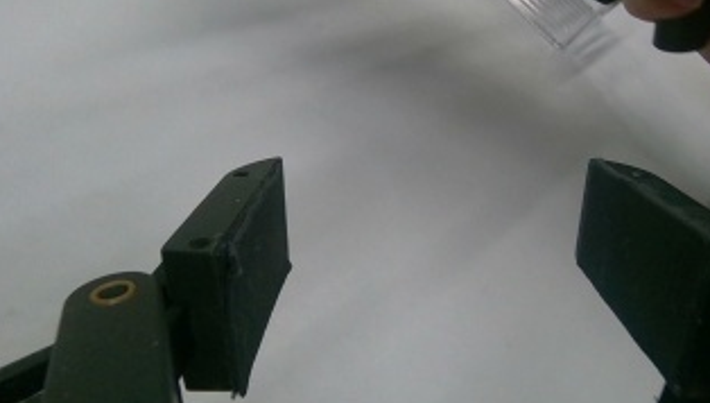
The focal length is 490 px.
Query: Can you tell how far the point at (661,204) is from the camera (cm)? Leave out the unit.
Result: 8.1
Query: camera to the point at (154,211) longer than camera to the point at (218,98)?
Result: no
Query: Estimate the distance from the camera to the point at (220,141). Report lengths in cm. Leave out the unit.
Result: 20.6
